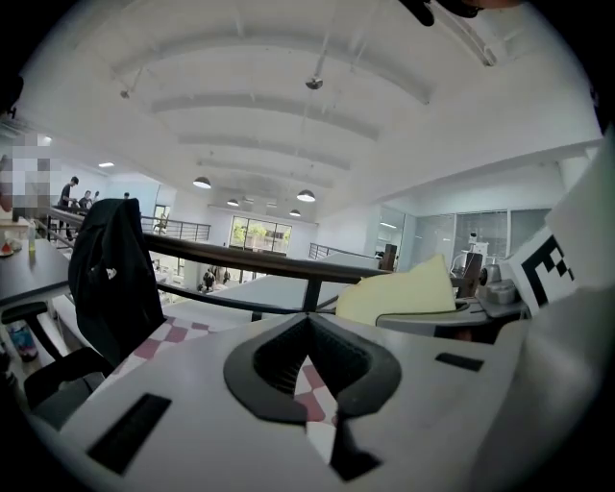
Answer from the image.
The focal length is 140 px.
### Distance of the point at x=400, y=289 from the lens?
0.4 feet

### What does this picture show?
It is a wide-angle view of a bright, white-ceilinged indoor space with hanging lamps, a dark railing, a black item draped at the left, a pale yellow item at the right, and some people in the background.

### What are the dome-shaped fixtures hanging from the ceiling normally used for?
They are normally used to light the room.

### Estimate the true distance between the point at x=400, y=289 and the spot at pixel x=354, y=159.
14.0 feet

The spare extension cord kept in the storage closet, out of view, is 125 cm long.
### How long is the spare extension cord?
The spare extension cord is 125 cm long.

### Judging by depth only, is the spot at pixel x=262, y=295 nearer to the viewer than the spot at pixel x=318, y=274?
no

